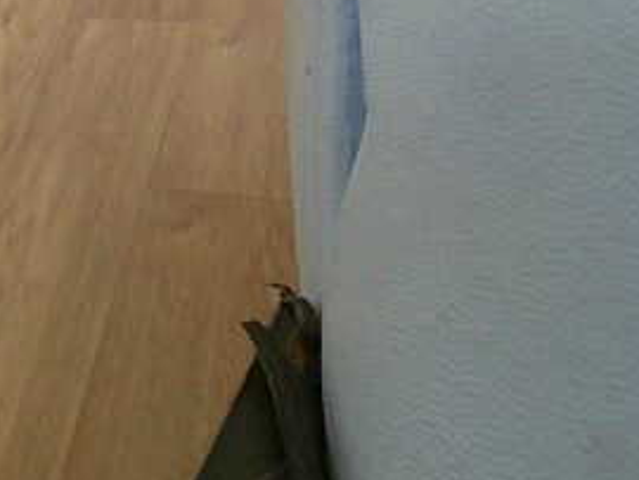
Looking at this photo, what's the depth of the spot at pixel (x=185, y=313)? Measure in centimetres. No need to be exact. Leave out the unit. 56
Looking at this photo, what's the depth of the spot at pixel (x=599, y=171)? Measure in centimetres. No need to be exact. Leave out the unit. 6
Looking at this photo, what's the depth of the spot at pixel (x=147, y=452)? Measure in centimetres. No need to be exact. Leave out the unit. 54
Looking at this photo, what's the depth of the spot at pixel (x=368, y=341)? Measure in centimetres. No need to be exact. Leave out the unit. 7
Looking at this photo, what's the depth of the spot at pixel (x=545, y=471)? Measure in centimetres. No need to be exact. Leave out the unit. 7
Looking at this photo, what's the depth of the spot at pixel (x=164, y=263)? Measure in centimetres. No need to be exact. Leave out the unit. 57
